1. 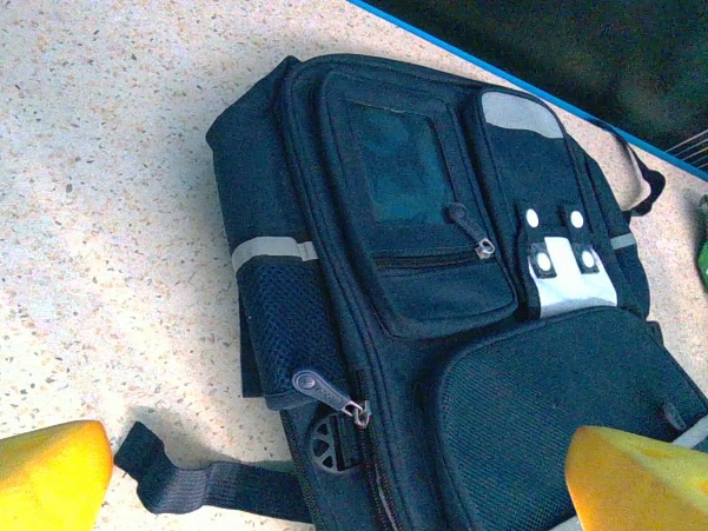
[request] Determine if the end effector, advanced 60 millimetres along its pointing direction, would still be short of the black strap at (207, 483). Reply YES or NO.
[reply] YES.
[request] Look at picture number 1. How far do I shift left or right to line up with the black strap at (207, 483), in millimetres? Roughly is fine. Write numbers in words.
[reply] Left by sixty-eight millimetres.
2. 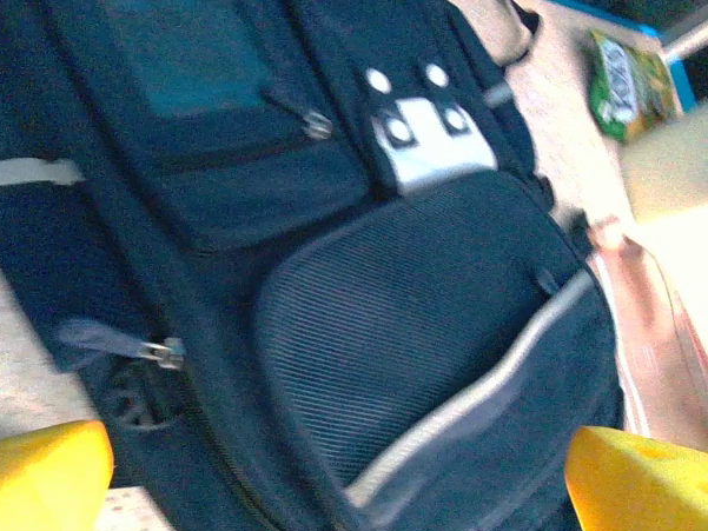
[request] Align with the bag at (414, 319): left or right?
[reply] Right.
